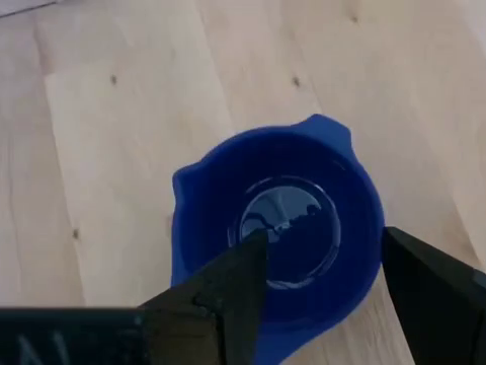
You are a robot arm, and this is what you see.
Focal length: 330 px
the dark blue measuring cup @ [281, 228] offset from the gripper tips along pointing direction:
1.4in
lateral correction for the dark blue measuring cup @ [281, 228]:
0.6in left
